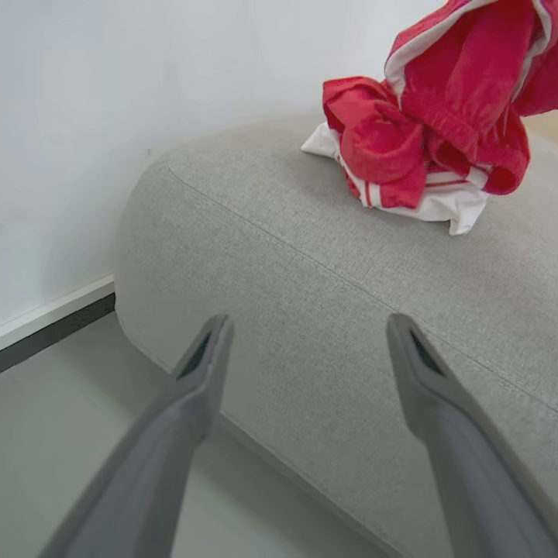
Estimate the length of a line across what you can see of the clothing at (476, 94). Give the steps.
Actual span ≈ 13.5 cm
Edges: (414, 24), (530, 155)
Span in the image = √((530 − 414)² + (155 − 24)²) = 175 px
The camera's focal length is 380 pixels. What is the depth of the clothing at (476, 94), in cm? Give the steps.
Distance = focal length × actual span ÷ span in the image = 380 × 13.5 ÷ 175 = 29.3 cm
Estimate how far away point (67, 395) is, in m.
0.493
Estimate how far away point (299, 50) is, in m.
0.666
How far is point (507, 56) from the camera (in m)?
0.247
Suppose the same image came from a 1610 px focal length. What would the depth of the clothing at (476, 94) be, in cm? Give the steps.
Distance = focal length × actual span ÷ span in the image = 1610 × 13.5 ÷ 175 = 124.2 cm
